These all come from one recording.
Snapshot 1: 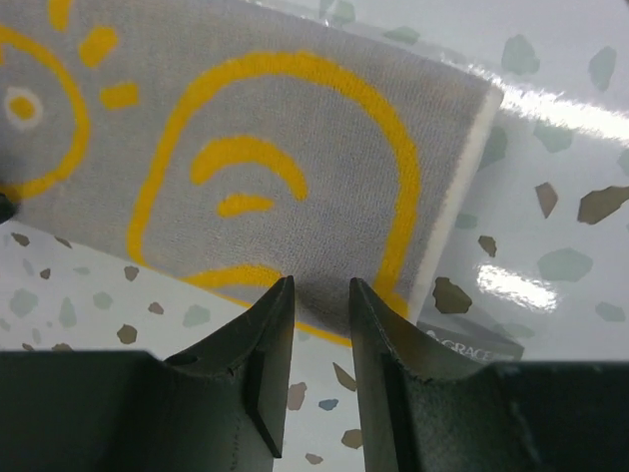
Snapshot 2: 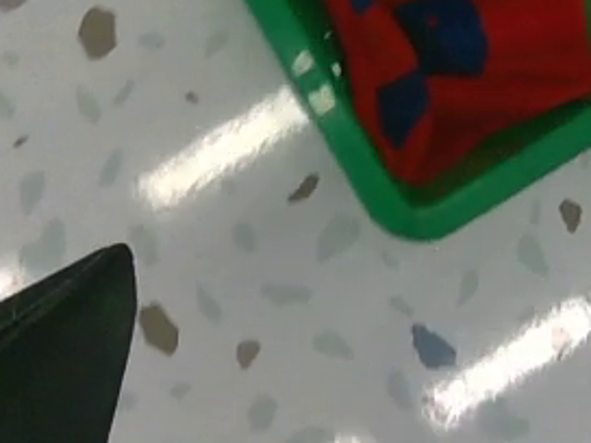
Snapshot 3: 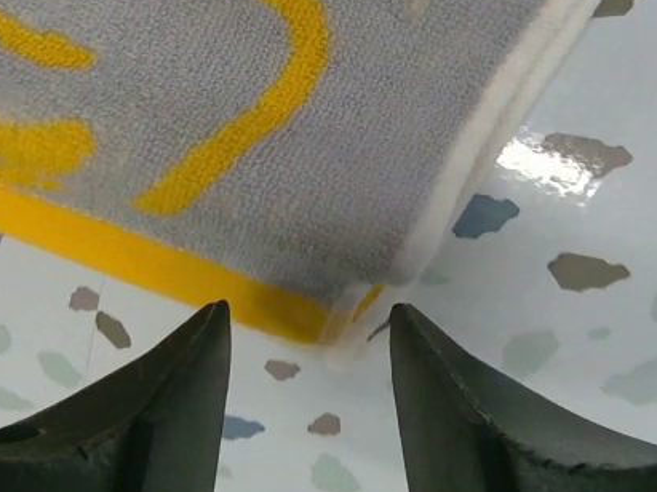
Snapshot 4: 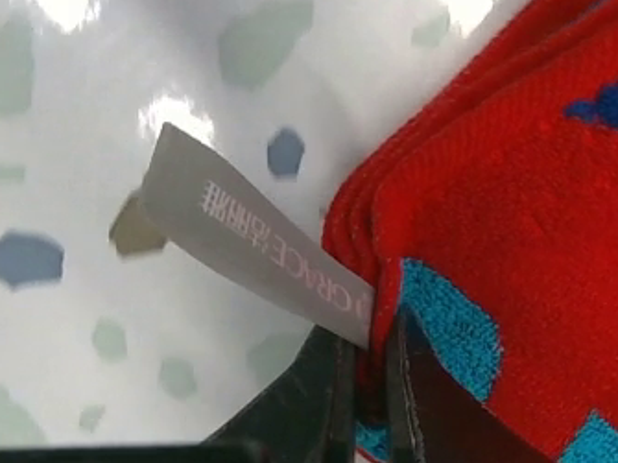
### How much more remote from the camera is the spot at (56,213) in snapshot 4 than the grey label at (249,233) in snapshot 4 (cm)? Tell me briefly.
5 cm farther.

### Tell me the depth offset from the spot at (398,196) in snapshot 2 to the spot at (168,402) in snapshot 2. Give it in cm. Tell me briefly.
Estimated 7 cm.

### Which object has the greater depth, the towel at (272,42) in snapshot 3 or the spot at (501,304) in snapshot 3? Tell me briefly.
Farther: the spot at (501,304) in snapshot 3

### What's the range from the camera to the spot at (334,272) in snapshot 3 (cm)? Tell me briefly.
Roughly 16 cm from the viewpoint.

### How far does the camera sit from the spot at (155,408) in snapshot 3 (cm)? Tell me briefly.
The depth is 8 cm.

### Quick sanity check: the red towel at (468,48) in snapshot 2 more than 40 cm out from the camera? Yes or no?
no

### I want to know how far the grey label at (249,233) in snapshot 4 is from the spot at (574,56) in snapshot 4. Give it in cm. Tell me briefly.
Looks like 7 cm.

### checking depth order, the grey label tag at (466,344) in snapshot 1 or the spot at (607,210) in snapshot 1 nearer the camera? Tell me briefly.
The spot at (607,210) in snapshot 1, by the look of it.

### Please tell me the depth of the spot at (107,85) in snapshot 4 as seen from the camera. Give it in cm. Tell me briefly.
Its depth is about 14 cm.

